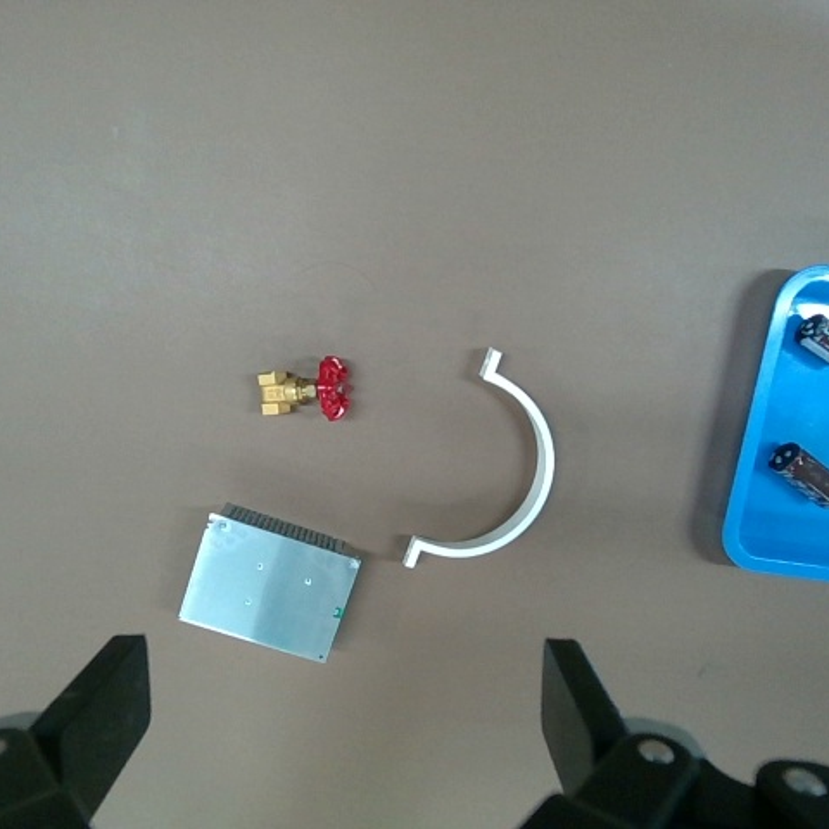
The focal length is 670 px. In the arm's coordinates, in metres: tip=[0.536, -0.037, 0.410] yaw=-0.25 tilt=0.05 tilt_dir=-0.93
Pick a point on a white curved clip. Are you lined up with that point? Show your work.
White curved clip: at (510, 531)
Where the gripper would land: (355, 436)
Gap right in the image ≈ 0.129 m
Gap up in the image ≈ -0.082 m
Image right, in the arm's axes = (cos(yaw), sin(yaw)) = (cos(-0.25), sin(-0.25)) = (0.969, -0.247)
Image up, in the arm's axes = (-sin(yaw), cos(yaw)) = (0.247, 0.969)
Move = gap right × image right + gap up × image up = 0.129 × (0.969, -0.247) + (-0.082) × (0.247, 0.969) = (0.105, -0.111) m
Target = tip + move = (0.536, -0.037) + (0.105, -0.111) = (0.641, -0.148) m
Distance to move = √(0.105² + (-0.111)²) = 0.153 m
Lined up (within 0.02 m)? 0.153 ≥ 0.02, so no
